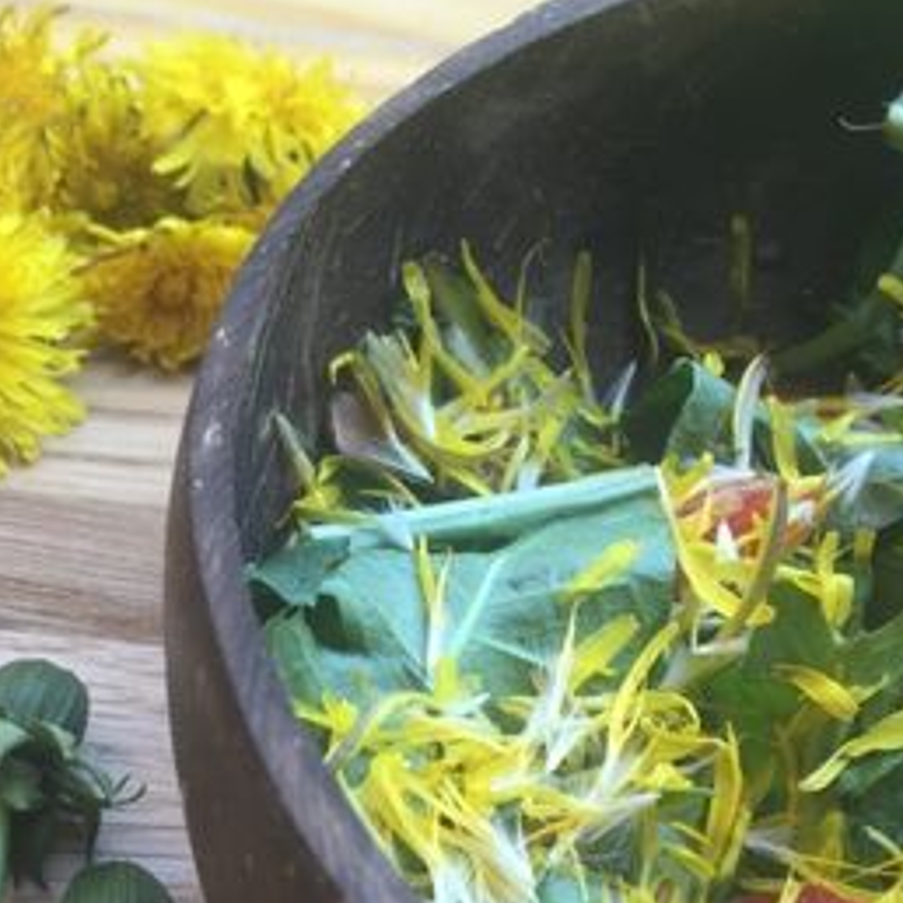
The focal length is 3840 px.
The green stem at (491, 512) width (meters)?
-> 0.005 meters
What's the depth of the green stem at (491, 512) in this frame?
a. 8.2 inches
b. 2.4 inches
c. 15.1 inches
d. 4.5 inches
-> c
